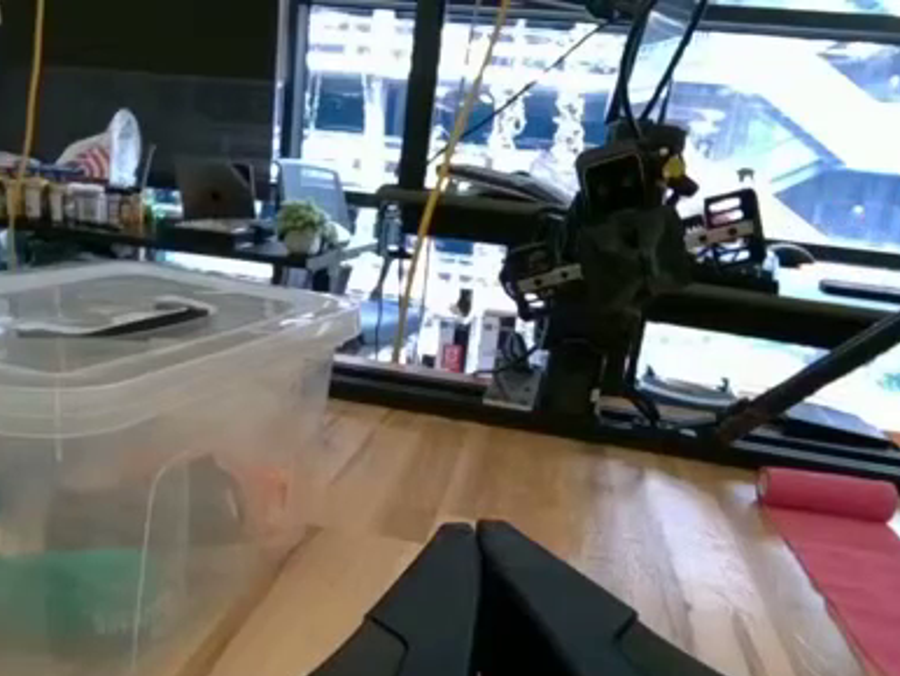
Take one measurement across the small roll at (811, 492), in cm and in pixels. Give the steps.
Physical size ~ 11.3 cm
Endpoints: (760, 485), (896, 504)
Size in pixels = sqrt((896 - 760)**2 + (504 - 485)**2) = 137 px
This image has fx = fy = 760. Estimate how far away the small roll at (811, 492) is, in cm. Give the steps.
Distance = focal length * physical size / size in pixels = 760 * 11.3 / 137 = 62.7 cm
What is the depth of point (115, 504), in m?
0.33
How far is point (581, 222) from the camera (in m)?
0.63
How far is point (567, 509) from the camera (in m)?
0.61
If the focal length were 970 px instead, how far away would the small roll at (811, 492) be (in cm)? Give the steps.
Distance = focal length * physical size / size in pixels = 970 * 11.3 / 137 = 80.0 cm
